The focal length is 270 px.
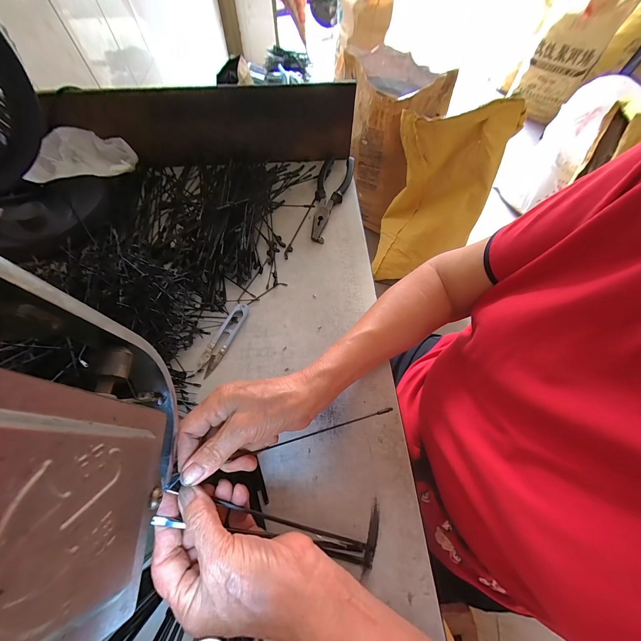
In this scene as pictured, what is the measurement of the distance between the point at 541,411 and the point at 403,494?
0.509 ft

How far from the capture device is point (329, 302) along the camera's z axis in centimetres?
37.0

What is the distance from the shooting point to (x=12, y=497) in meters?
0.075

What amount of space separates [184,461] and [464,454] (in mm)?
245

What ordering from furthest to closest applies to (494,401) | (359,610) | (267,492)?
(267,492)
(494,401)
(359,610)

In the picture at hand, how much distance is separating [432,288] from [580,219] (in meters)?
0.126

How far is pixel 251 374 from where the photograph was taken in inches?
12.73

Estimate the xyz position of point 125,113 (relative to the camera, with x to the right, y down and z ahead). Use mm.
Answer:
(-295, -313, 408)

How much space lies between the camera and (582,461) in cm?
17.2

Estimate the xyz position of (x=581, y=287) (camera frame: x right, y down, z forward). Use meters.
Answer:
(0.179, -0.023, 0.185)

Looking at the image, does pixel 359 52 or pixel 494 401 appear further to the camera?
pixel 359 52

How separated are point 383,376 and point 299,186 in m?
0.337

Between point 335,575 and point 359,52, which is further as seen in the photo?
point 359,52

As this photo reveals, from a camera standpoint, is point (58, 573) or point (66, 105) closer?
point (58, 573)

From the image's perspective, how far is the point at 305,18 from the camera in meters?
1.706

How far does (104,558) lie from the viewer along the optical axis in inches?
4.13

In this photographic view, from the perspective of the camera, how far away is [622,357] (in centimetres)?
16.4

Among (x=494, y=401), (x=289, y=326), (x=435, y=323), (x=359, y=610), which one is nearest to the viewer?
(x=359, y=610)

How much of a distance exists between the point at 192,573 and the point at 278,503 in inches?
3.67

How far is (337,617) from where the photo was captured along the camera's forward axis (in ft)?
0.546

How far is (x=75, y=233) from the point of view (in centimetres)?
37.6

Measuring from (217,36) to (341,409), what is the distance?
2395 millimetres

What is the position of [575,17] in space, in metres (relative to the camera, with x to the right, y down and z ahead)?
(1.571, -1.865, 1.661)
